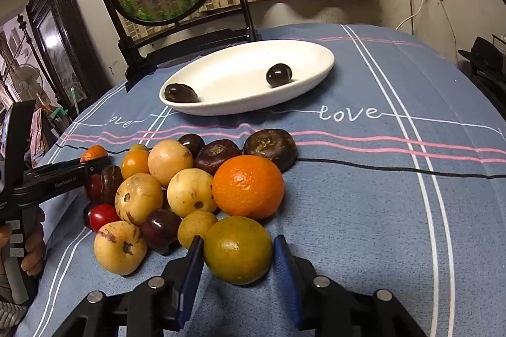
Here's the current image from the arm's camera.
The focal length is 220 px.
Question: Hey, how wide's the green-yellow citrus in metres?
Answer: 0.036 m

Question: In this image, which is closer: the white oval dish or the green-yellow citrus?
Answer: The green-yellow citrus

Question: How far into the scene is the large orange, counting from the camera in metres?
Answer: 0.121 m

